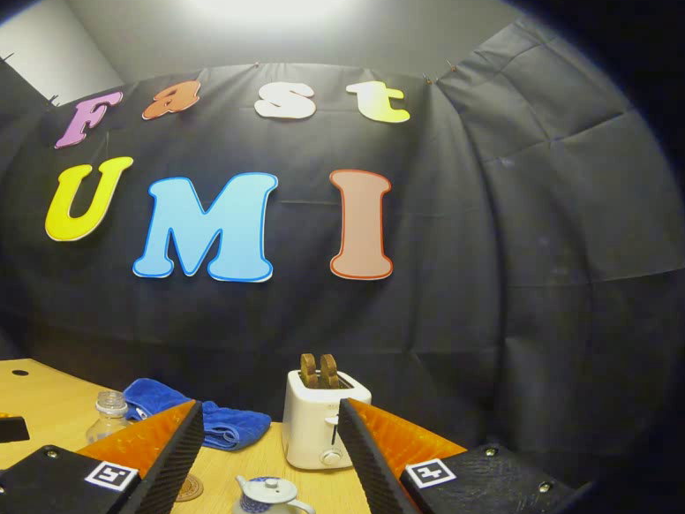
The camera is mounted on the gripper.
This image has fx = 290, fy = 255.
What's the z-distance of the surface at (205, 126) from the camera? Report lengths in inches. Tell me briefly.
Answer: I'd estimate 27.9 inches.
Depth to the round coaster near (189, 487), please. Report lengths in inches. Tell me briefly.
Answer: I'd estimate 8.1 inches.
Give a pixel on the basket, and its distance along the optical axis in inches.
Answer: I can't tell, because I don't see any basket.
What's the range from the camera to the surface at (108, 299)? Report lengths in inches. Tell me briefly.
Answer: The surface at (108, 299) sits about 19.7 inches away.
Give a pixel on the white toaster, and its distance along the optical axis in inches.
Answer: (318, 423), 13.3 inches
